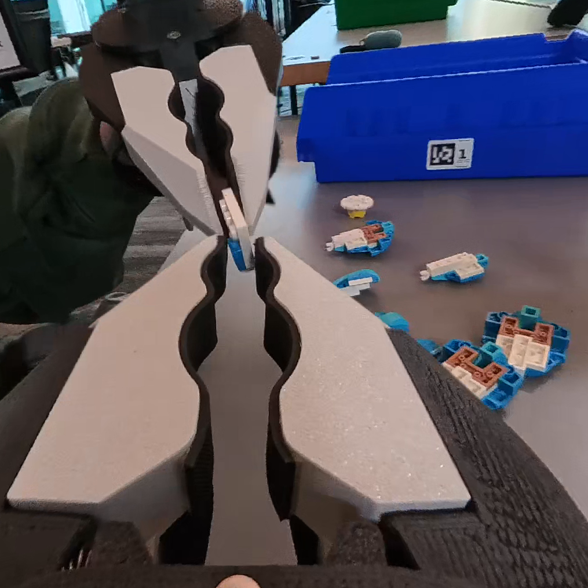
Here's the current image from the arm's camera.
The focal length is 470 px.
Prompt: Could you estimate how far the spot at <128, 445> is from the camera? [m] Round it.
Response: The spot at <128, 445> appears at a camera distance of 0.07 meters.

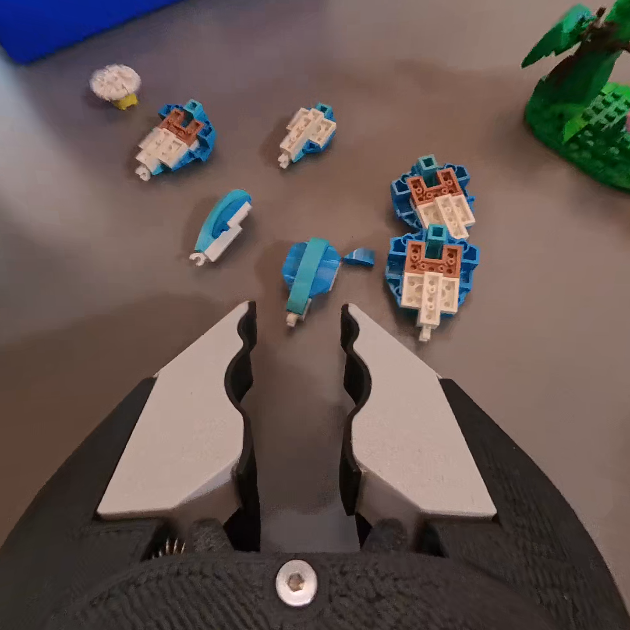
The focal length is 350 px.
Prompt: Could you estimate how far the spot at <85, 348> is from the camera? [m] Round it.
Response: The spot at <85, 348> appears at a camera distance of 0.16 meters.

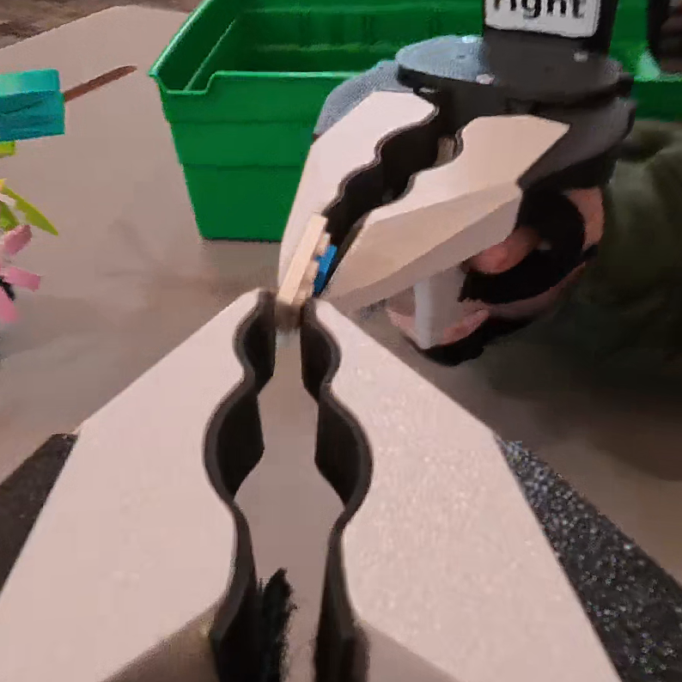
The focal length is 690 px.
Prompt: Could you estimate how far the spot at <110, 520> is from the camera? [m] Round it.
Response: The spot at <110, 520> appears at a camera distance of 0.08 meters.

